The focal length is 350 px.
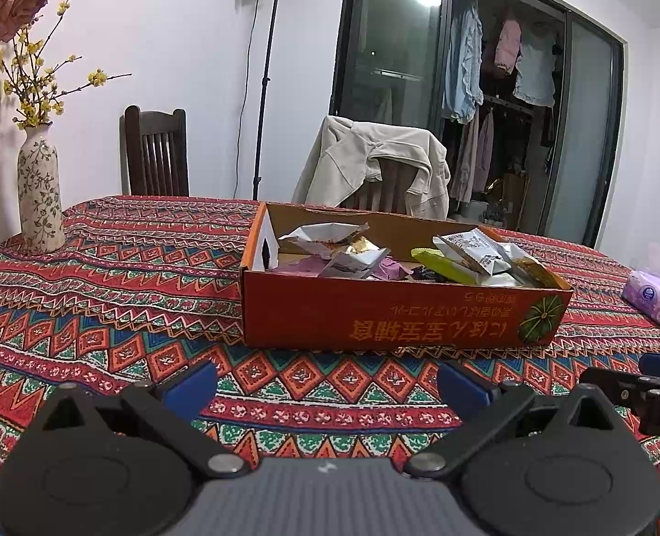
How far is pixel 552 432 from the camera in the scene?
6.1cm

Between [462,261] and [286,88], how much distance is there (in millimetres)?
1742

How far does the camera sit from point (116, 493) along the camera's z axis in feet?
0.14

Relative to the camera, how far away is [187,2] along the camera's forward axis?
35.15 inches

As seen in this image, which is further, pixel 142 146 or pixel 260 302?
pixel 142 146

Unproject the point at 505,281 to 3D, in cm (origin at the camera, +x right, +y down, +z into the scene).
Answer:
(16.7, 1.2, 29.9)

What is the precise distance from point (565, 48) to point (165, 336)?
290.0cm

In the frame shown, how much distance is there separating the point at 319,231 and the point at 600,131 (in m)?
2.91

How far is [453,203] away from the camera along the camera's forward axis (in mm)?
3456

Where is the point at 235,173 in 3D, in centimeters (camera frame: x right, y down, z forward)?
(-50.7, -51.3, 177.6)

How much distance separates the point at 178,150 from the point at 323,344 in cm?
107.8

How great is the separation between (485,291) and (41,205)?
557mm

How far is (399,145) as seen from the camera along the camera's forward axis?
47.94 inches

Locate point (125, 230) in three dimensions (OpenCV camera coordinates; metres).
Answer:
(-0.340, -0.065, 0.502)

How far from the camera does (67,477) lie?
0.04 metres

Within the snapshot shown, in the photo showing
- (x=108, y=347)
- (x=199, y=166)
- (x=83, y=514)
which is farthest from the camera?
(x=199, y=166)

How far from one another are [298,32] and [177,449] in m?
2.05

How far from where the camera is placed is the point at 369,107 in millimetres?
1974

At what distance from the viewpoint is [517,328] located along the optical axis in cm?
29.9

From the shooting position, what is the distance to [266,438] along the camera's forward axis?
19.0 centimetres

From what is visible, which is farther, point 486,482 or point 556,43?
point 556,43

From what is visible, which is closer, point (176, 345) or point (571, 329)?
point (176, 345)

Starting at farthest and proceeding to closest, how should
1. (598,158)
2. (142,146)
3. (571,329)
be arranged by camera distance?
1. (598,158)
2. (142,146)
3. (571,329)
